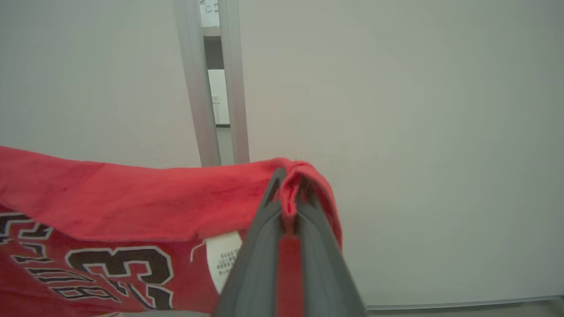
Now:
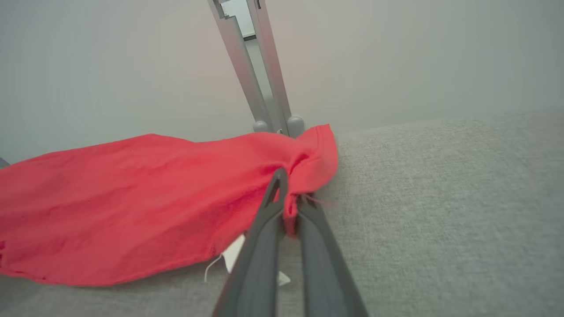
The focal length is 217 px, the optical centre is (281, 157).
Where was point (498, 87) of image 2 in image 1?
[435, 269]
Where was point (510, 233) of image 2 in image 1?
out of view
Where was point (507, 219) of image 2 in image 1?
out of view
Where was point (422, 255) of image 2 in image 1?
out of view
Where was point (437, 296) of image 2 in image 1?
out of view
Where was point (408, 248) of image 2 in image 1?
out of view
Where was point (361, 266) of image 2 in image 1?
out of view
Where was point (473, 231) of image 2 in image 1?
out of view
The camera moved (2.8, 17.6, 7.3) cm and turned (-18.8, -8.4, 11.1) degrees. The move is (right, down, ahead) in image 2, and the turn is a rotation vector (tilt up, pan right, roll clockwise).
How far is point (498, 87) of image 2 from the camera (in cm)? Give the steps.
Match in image 1: (435, 269)
Lens distortion: too large to triangulate
Estimated depth ≈ 45.0 cm
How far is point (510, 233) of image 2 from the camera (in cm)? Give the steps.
Match in image 1: out of view, so can't triangulate
Estimated depth ≈ 12.9 cm
